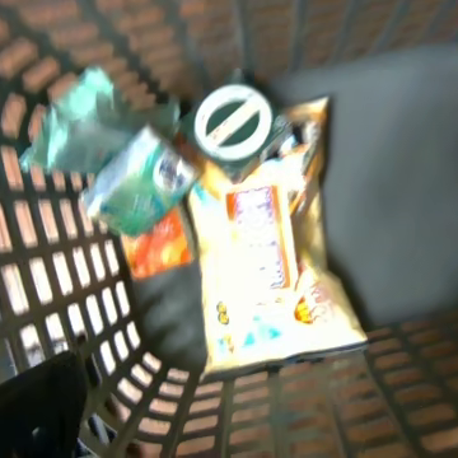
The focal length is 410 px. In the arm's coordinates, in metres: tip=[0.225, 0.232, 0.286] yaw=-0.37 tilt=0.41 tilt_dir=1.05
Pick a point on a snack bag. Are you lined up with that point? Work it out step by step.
Snack bag: at (261, 260)
Where the gripper would land: (262, 258)
Error right in the image ≈ -0.001 m
Error up in the image ≈ -0.001 m
Image right, in the arm's axes = (cos(yaw), sin(yaw)) = (cos(-0.37), sin(-0.37)) = (0.932, -0.362)
Image up, in the arm's axes = (-sin(yaw), cos(yaw)) = (0.362, 0.932)
Move = error right × image right + error up × image up = -0.001 × (0.932, -0.362) + (-0.001) × (0.362, 0.932) = (-0.001, -0.001) m
Target = tip + move = (0.225, 0.232) + (-0.001, -0.001) = (0.224, 0.231) m
Distance to move = √((-0.001)² + (-0.001)²) = 0.001 m
Lined up (within 0.02 m)? 0.001 < 0.02, so yes
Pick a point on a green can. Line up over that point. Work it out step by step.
Green can: at (134, 185)
Where the gripper would land: (262, 258)
Error right in the image ≈ -0.089 m
Error up in the image ≈ 0.053 m
Image right, in the arm's axes = (cos(yaw), sin(yaw)) = (cos(-0.37), sin(-0.37)) = (0.932, -0.362)
Image up, in the arm's axes = (-sin(yaw), cos(yaw)) = (0.362, 0.932)
Move = error right × image right + error up × image up = -0.089 × (0.932, -0.362) + 0.053 × (0.362, 0.932) = (-0.064, 0.082) m
Target = tip + move = (0.225, 0.232) + (-0.064, 0.082) = (0.161, 0.314) m
Distance to move = √((-0.064)² + 0.082²) = 0.104 m
Lined up before moving (within 0.02 m)? 0.104 ≥ 0.02, so no
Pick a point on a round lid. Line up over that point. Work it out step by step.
Round lid: at (232, 121)
Where the gripper would land: (262, 258)
Error right in the image ≈ -0.024 m
Error up in the image ≈ 0.106 m
Image right, in the arm's axes = (cos(yaw), sin(yaw)) = (cos(-0.37), sin(-0.37)) = (0.932, -0.362)
Image up, in the arm's axes = (-sin(yaw), cos(yaw)) = (0.362, 0.932)
Move = error right × image right + error up × image up = -0.024 × (0.932, -0.362) + 0.106 × (0.362, 0.932) = (0.016, 0.107) m
Target = tip + move = (0.225, 0.232) + (0.016, 0.107) = (0.241, 0.339) m
Distance to move = √(0.016² + 0.107²) = 0.108 m
Lined up before moving (within 0.02 m)? 0.108 ≥ 0.02, so no
